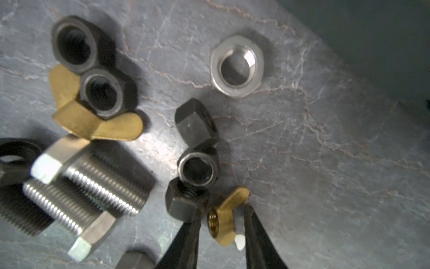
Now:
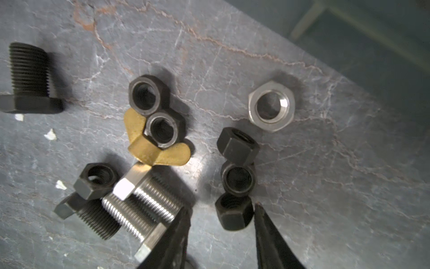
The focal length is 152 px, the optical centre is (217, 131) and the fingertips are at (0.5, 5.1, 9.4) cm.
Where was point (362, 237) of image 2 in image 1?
[327, 216]
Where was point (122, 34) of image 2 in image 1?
out of view
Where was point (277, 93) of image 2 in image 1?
[243, 50]
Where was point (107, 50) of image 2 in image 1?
out of view
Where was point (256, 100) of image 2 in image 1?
[220, 59]
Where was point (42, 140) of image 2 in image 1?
out of view
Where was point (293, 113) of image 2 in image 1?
[261, 76]
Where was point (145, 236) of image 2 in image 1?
[84, 227]
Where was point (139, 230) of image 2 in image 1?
[76, 220]
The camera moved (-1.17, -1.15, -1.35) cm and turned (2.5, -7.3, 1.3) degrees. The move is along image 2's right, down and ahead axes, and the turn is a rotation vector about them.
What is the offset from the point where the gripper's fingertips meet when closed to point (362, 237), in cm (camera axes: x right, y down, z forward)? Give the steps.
Match in image 1: (327, 216)
Lens distortion: small
With the camera's turn undone = (327, 216) rotated by (-2.5, 7.3, -1.3) degrees = (366, 232)
Parallax in y = 232 - 237 = -5 px, too small to triangulate
Estimated depth ≈ 9.7 cm
Right of the camera ≈ 9.4 cm
Down from the camera ≈ 6.4 cm
From the fingertips = (right, down, depth) - fingertips = (9.4, 6.4, 9.7) - (0.5, 5.1, 9.4) = (8.9, 1.3, 0.3) cm
Between the fingers? no
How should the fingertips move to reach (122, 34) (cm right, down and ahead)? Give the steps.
Match in image 1: out of view, so can't triangulate
Estimated depth ≈ 9.5 cm
Right of the camera ≈ -5.9 cm
Down from the camera ≈ -5.7 cm
From the fingertips = (right, down, depth) - fingertips = (-5.9, -5.7, 9.5) - (0.5, 5.1, 9.4) = (-6.4, -10.8, 0.1) cm
Between the fingers? no
